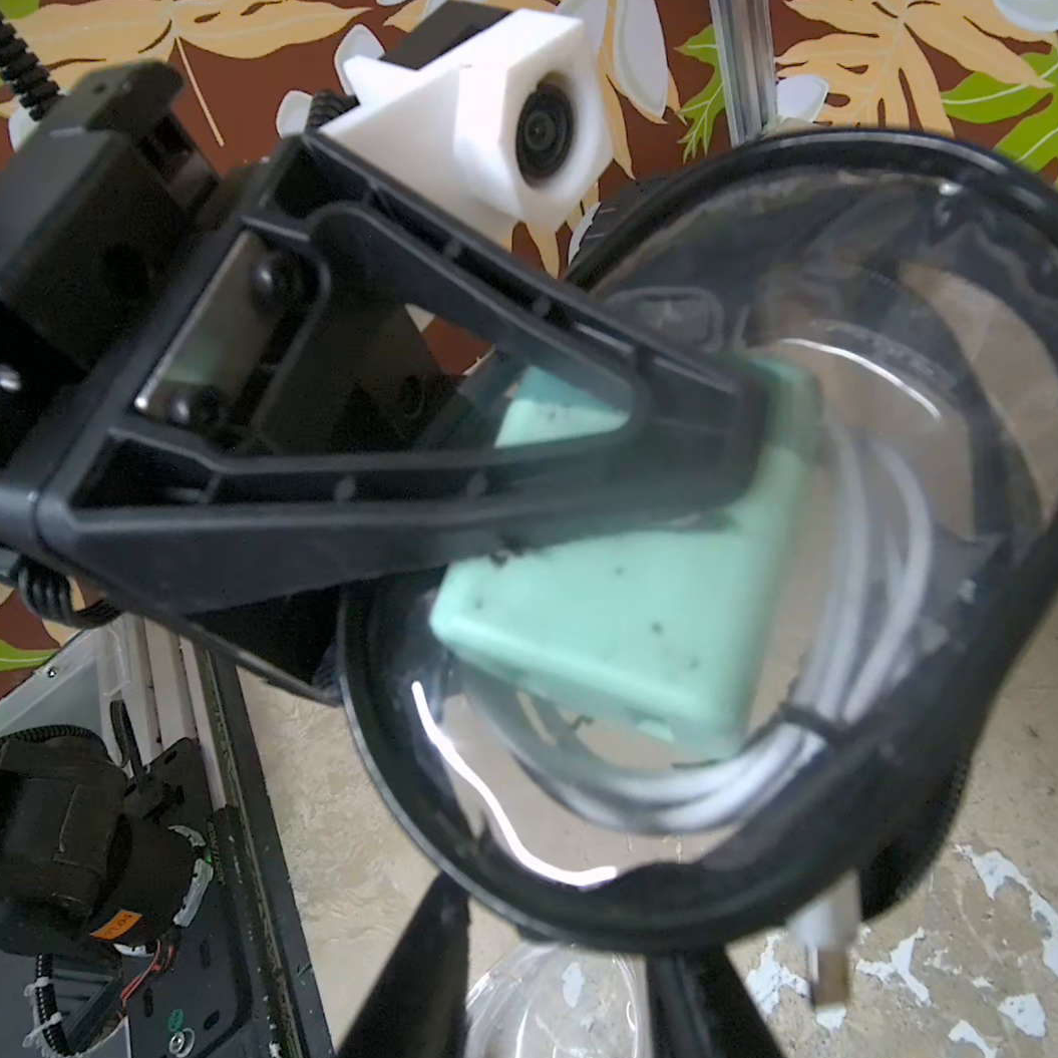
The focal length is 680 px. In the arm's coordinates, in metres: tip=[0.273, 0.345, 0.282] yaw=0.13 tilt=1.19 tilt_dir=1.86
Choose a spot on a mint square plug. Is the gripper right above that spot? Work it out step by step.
Mint square plug: pixel (615, 605)
Where the gripper would land: (555, 910)
Gap right in the picture ≈ 0.020 m
Gap up in the picture ≈ 0.022 m
Picture right, in the arm's axes = (cos(yaw), sin(yaw)) = (cos(0.13), sin(0.13)) = (0.992, 0.130)
Picture up, in the arm's axes = (-sin(yaw), cos(yaw)) = (-0.130, 0.992)
Move = gap right × picture right + gap up × picture up = 0.020 × (0.992, 0.130) + 0.022 × (-0.130, 0.992) = (0.017, 0.024) m
Goal = tip + move = (0.273, 0.345) + (0.017, 0.024) = (0.290, 0.369) m
Distance to move = √(0.017² + 0.024²) = 0.029 m
Lined up (within 0.02 m)? 0.029 ≥ 0.02, so no
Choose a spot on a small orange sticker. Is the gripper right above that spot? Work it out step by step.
Small orange sticker: pixel (111, 927)
Where the gripper would land: (555, 910)
Gap right in the picture ≈ -0.351 m
Gap up in the picture ≈ 0.057 m, after correcting for the viewing angle (in raw pixels, the point is below the landing spot)
Picture right, in the arm's axes = (cos(yaw), sin(yaw)) = (cos(0.13), sin(0.13)) = (0.992, 0.130)
Picture up, in the arm's axes = (-sin(yaw), cos(yaw)) = (-0.130, 0.992)
Move = gap right × picture right + gap up × picture up = -0.351 × (0.992, 0.130) + 0.057 × (-0.130, 0.992) = (-0.356, 0.011) m
Goal = tip + move = (0.273, 0.345) + (-0.356, 0.011) = (-0.083, 0.356) m
Distance to move = √((-0.356)² + 0.011²) = 0.356 m
Lined up (within 0.02 m)? 0.356 ≥ 0.02, so no
